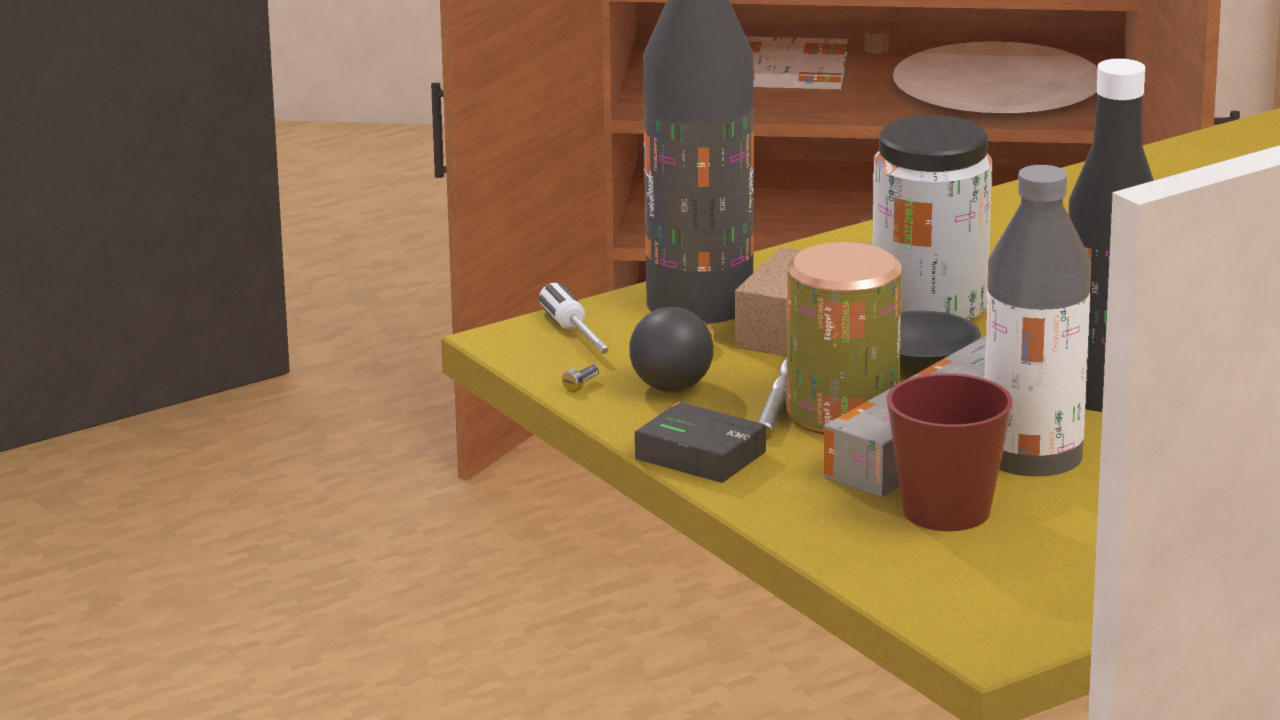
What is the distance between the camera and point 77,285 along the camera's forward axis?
424.5 centimetres

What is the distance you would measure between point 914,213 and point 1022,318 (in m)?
0.233

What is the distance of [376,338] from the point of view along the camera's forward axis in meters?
4.563

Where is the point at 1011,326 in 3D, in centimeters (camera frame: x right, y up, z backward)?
(23.3, 2.1, -220.2)

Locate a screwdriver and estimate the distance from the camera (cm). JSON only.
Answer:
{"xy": [567, 312], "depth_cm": 244.5}

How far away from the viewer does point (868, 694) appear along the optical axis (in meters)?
3.709

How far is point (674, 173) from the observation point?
242.0cm

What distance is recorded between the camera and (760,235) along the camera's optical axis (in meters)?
4.382

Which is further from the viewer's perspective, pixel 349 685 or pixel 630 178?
pixel 630 178

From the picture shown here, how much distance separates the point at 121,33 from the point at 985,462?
2.218m

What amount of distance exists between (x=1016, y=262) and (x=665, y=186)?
329 mm

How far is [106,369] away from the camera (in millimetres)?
4308

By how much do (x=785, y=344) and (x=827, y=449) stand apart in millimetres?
191

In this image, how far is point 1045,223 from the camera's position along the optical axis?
2183 mm

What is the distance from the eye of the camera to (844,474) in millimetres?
2227

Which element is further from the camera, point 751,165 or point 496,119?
point 496,119

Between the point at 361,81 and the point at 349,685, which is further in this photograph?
the point at 361,81

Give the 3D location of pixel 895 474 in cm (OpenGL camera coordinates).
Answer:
(16.1, -7.2, -221.8)
